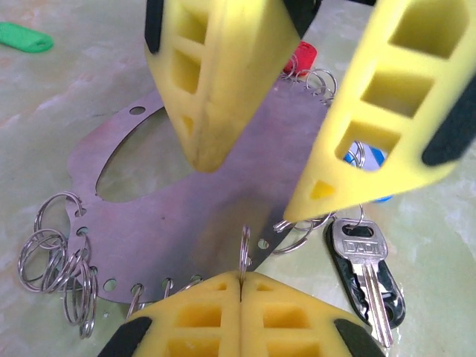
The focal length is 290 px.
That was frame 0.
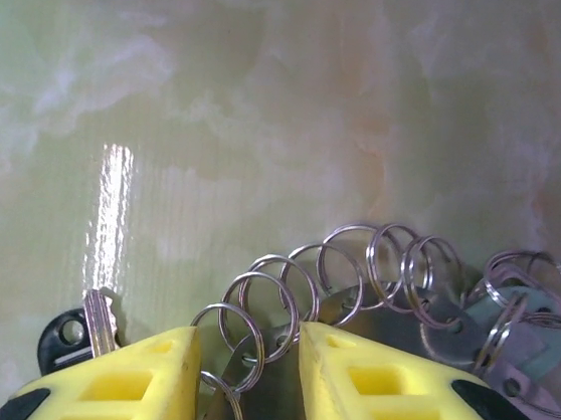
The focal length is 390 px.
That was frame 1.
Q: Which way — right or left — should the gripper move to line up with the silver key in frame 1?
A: left
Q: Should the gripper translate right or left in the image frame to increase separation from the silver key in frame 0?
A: left
